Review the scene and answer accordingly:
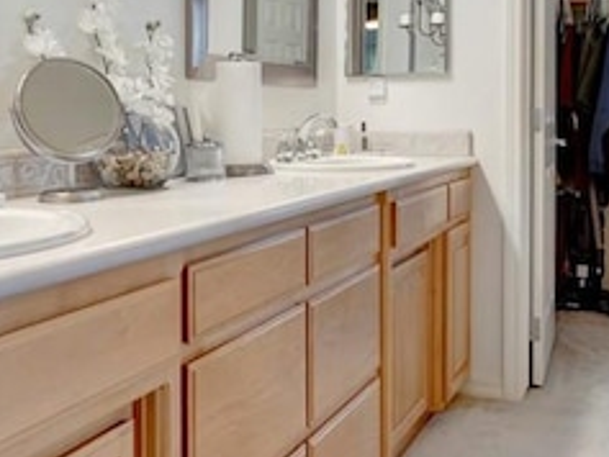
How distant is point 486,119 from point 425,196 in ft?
2.22

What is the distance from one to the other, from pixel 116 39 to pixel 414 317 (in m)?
1.16

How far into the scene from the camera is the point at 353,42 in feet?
9.74

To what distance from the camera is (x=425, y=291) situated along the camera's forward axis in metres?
2.44

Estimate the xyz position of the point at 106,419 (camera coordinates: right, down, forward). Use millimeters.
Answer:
(-260, 250, 1062)

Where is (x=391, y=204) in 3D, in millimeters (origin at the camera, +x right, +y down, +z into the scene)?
(223, -66, 2031)

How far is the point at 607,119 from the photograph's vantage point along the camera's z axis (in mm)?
3928

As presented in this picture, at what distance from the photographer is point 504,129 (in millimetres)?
2794

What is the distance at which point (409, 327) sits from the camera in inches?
90.9

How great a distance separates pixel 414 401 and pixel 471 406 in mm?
535

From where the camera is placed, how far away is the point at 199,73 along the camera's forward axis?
216 centimetres

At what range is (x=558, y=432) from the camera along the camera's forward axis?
2588mm

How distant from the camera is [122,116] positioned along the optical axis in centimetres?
171

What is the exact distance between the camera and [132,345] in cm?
106

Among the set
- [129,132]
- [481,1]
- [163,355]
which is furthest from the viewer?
[481,1]

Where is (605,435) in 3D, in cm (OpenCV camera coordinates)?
(95, 65, 256)

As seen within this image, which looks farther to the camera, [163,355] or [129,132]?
[129,132]

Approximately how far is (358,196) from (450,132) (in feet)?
3.88

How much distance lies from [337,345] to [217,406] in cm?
53

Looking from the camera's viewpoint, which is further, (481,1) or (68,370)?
(481,1)

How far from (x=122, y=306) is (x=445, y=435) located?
1780mm

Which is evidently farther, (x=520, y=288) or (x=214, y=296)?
(x=520, y=288)

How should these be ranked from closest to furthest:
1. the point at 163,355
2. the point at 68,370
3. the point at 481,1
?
the point at 68,370, the point at 163,355, the point at 481,1
